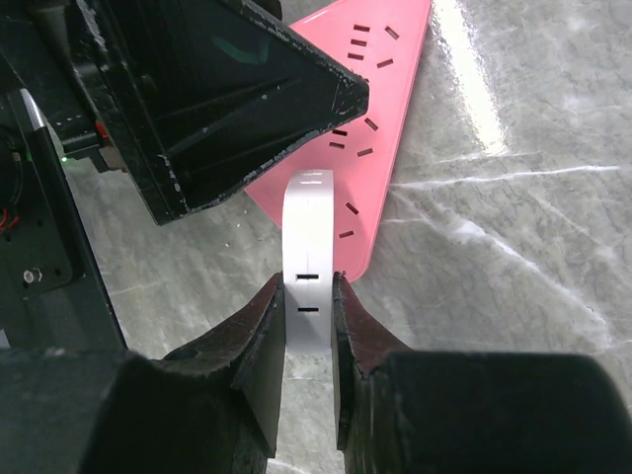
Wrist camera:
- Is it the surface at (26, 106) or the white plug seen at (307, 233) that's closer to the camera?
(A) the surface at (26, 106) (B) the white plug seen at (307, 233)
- (B) the white plug seen at (307, 233)
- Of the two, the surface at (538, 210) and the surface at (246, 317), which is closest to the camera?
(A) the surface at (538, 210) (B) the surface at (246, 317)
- (B) the surface at (246, 317)
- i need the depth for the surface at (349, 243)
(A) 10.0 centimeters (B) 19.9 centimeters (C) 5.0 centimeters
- (B) 19.9 centimeters
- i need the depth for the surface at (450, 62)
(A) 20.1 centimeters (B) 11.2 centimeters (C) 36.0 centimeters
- (A) 20.1 centimeters
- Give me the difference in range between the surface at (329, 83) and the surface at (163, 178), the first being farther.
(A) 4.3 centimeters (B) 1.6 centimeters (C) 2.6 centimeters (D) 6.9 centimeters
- (C) 2.6 centimeters
